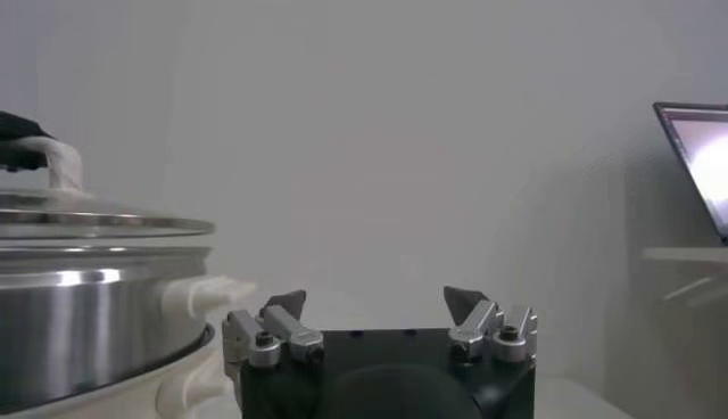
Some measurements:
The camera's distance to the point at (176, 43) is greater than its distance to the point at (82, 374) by 461 millimetres.
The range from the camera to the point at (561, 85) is 658 millimetres.
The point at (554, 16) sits 664 millimetres from the camera.
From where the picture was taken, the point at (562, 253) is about 638 millimetres away.
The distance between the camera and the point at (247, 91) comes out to 650 millimetres.
